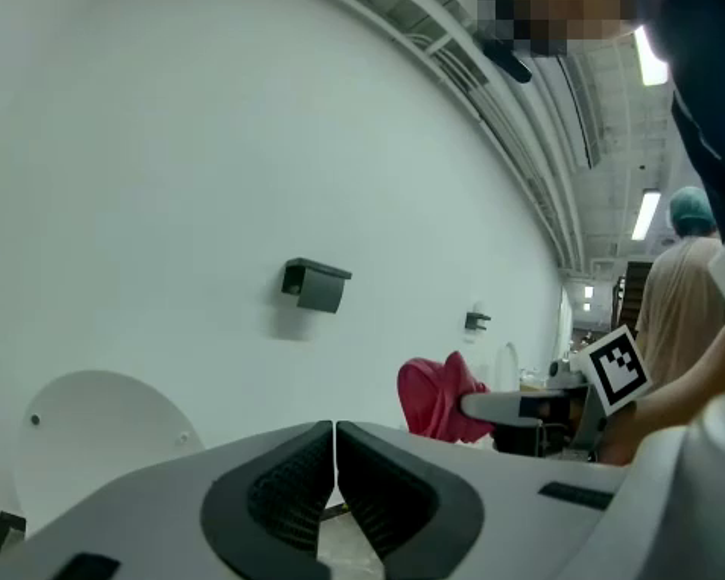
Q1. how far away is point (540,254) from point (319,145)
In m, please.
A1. about 2.930 m

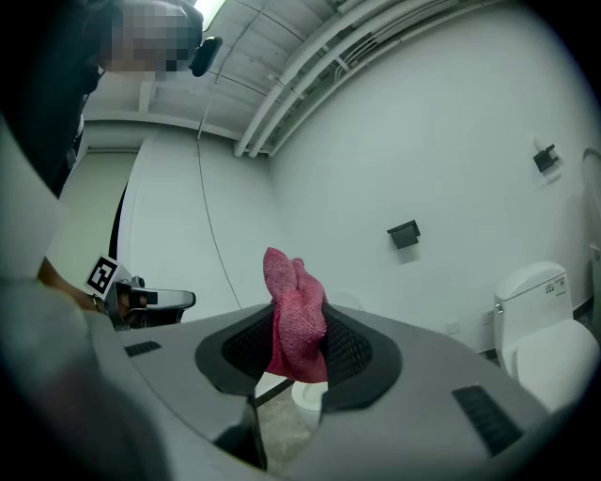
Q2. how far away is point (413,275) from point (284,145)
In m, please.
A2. about 1.863 m

